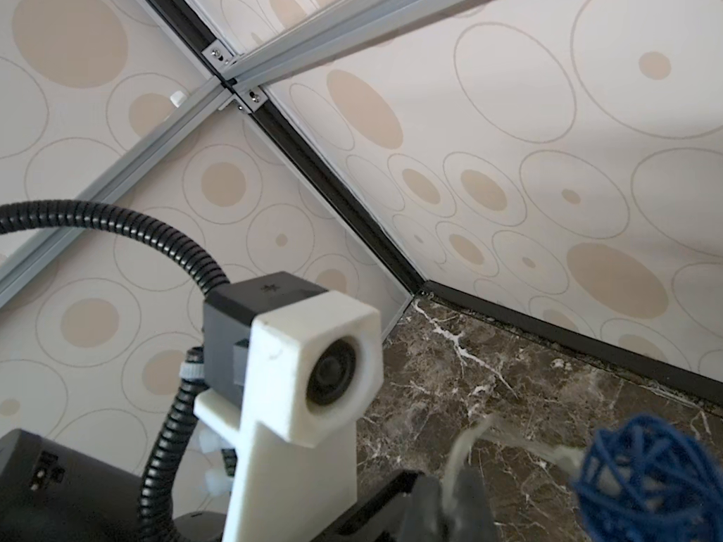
> Which is farther away in this picture, the point at 524,216 or the point at 481,448?
The point at 481,448.
> How far is the point at 569,219 from where the picture was taken in cm?
41.2 centimeters.
> Work out how far the point at 369,188 is from the camera's viewpoint. Report lengths in cm.
70.4 centimeters.
